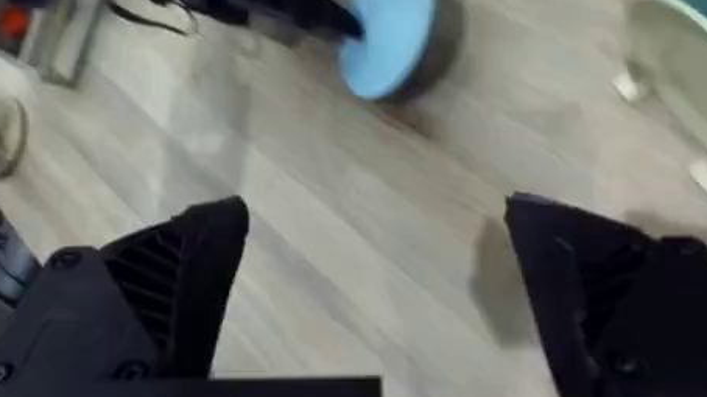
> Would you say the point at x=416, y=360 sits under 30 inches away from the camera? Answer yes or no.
Yes.
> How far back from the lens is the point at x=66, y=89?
Somewhere near 662 millimeters.
